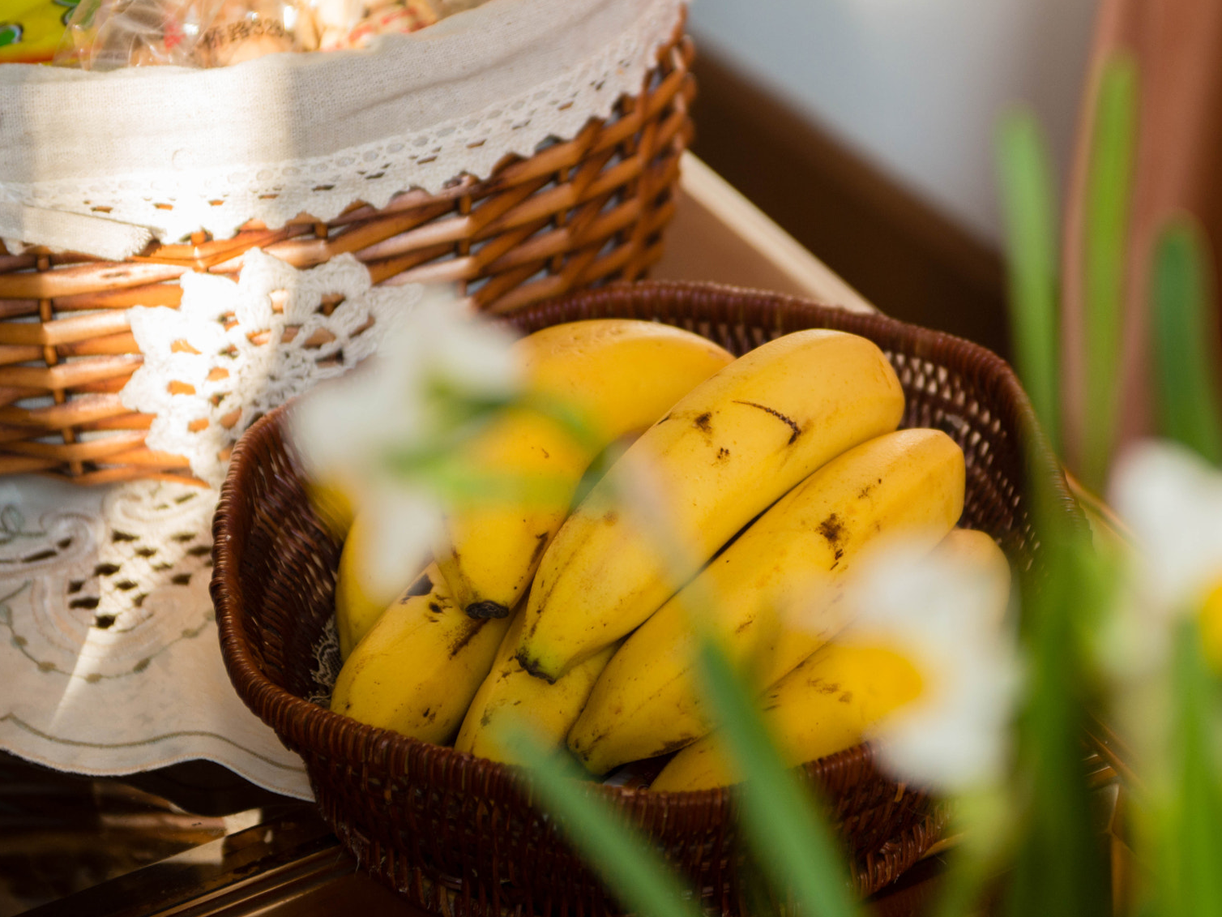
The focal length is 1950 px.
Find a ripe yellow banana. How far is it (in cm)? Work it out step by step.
Pixel: (702, 486)
Edge pixels: (517, 649), (872, 343)
Size in the image = √((872 − 517)² + (649 − 343)²) = 469 px
Physical size ≈ 13.9 cm
Depth = focal length × physical size ÷ size in the image = 1950 × 13.9 ÷ 469 = 57.8 cm
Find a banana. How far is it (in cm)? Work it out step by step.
Pixel: (771, 593)
Edge pixels: (578, 756), (950, 439)
Size in the image = √((950 − 578)² + (756 − 439)²) = 489 px
Physical size ≈ 14.0 cm
Depth = focal length × physical size ÷ size in the image = 1950 × 14.0 ÷ 489 = 55.8 cm
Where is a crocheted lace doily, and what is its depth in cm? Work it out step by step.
Pixel: (251, 350)
Edge pixels: (135, 409), (420, 287)
Size in the image = √((420 − 135)² + (409 − 287)²) = 310 px
Physical size ≈ 10.7 cm
Depth = focal length × physical size ÷ size in the image = 1950 × 10.7 ÷ 310 = 67.3 cm
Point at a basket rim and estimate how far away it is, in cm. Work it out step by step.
Pixel: (495, 773)
Edge pixels: (249, 707), (1020, 381)
Size in the image = √((1020 − 249)² + (707 − 381)²) = 837 px
Physical size ≈ 22.1 cm
Depth = focal length × physical size ÷ size in the image = 1950 × 22.1 ÷ 837 = 51.5 cm
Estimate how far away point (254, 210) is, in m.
0.640
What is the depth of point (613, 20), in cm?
69.7
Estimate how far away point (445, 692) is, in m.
0.578
